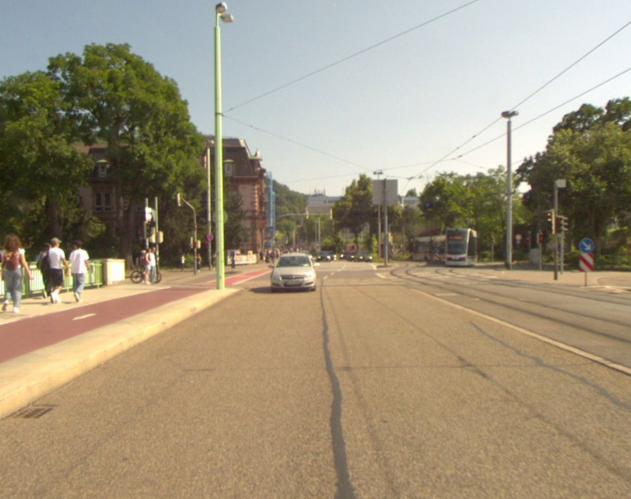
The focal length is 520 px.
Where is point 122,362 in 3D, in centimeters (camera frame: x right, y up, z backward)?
(-302, -175, -786)

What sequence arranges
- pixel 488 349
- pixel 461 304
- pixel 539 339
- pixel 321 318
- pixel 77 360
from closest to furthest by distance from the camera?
pixel 77 360, pixel 488 349, pixel 539 339, pixel 321 318, pixel 461 304

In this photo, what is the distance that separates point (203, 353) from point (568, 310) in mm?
9200

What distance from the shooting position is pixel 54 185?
4049 centimetres

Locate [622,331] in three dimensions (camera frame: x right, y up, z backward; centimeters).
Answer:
(553, -150, -986)

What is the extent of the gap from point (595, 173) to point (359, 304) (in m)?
41.2

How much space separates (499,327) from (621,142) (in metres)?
47.3

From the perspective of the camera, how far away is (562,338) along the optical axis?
9157 millimetres

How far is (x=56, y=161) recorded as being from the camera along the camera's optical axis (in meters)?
40.9

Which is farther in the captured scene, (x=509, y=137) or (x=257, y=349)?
(x=509, y=137)

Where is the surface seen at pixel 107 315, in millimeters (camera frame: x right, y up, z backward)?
(-4882, -1558, -11834)

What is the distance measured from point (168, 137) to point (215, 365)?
3836 centimetres

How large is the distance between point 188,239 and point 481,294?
3738 centimetres

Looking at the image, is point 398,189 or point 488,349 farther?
point 398,189

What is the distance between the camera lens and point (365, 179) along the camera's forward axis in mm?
79568

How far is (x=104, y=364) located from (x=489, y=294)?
44.2 feet

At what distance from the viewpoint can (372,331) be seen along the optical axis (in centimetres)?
1021

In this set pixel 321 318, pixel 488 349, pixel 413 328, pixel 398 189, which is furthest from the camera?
pixel 398 189

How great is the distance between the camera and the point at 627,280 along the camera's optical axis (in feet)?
88.7

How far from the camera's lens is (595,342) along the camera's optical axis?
891cm

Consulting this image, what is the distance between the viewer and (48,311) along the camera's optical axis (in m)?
12.6

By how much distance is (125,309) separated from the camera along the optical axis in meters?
13.1
